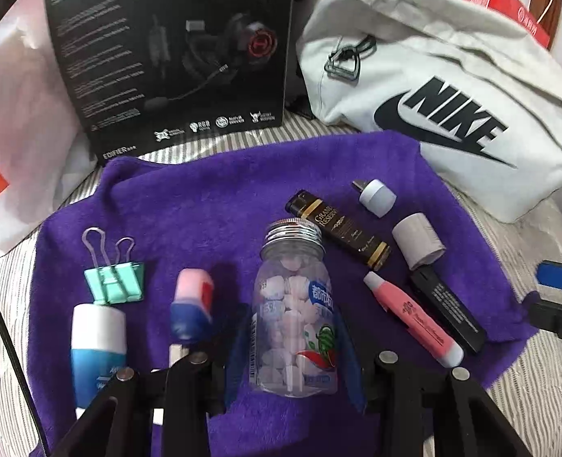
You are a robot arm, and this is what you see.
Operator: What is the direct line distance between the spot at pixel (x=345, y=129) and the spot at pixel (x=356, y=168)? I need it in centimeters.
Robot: approx 8.6 centimeters
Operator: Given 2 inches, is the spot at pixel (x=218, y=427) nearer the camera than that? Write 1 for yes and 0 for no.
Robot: 0
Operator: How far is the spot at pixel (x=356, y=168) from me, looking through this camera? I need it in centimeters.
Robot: 20.0 centimeters from the camera.
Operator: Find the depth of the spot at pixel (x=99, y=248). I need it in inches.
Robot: Maybe 6.1 inches.
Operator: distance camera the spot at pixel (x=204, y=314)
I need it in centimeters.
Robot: Close to 11.5 centimeters.
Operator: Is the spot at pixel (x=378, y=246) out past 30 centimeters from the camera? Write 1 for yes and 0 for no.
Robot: 0
